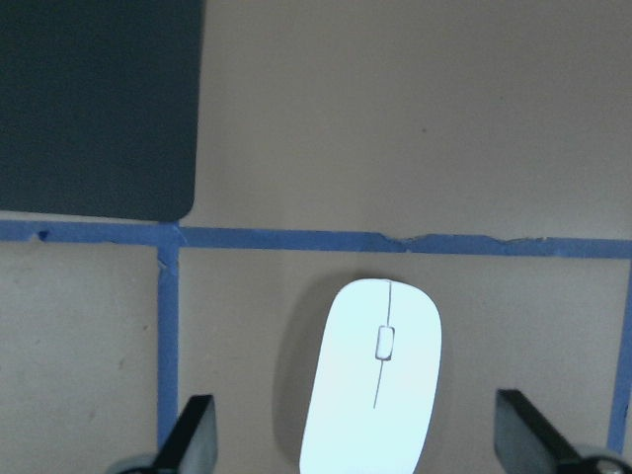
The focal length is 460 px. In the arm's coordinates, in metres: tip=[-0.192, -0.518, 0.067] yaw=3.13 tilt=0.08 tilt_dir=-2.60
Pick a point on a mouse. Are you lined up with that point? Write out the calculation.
Mouse: at (376, 379)
Spot straight below the gripper: (337, 355)
Gap right in the image ≈ 0.018 m
Gap up in the image ≈ -0.012 m
Image right, in the arm's axes = (cos(yaw), sin(yaw)) = (cos(3.13), sin(3.13)) = (-1.000, 0.012)
Image up, in the arm's axes = (-sin(yaw), cos(yaw)) = (-0.012, -1.000)
Move = gap right × image right + gap up × image up = 0.018 × (-1.000, 0.012) + (-0.012) × (-0.012, -1.000) = (-0.018, 0.012) m
Goal = tip + move = (-0.192, -0.518) + (-0.018, 0.012) = (-0.210, -0.506) m
Distance to move = √((-0.018)² + 0.012²) = 0.022 m
Lined up (within 0.02 m)? 0.022 ≥ 0.02, so no
